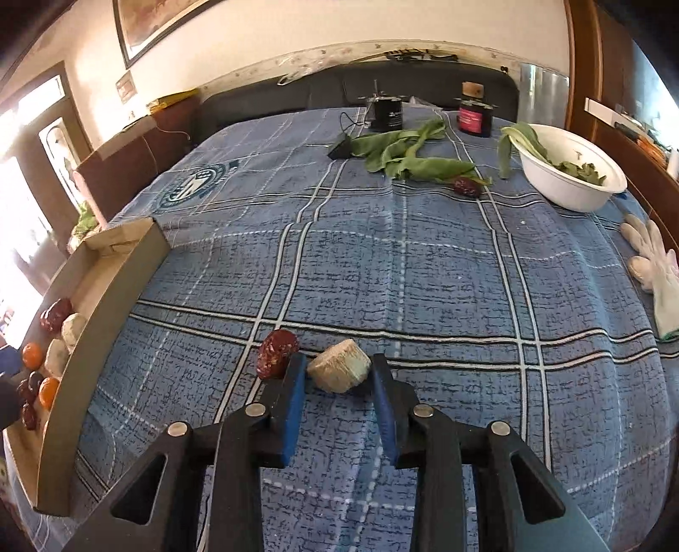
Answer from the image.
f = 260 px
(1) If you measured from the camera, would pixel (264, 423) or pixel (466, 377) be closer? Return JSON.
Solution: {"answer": "pixel (264, 423)"}
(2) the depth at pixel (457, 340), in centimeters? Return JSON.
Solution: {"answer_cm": 12.7}
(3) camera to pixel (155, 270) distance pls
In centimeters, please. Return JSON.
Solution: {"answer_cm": 20.7}
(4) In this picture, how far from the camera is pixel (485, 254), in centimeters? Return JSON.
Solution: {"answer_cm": 15.8}
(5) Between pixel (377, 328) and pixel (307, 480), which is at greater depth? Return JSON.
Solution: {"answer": "pixel (377, 328)"}
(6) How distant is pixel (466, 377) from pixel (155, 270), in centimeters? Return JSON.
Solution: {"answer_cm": 26.4}
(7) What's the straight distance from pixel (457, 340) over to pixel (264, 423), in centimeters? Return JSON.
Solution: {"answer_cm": 10.4}
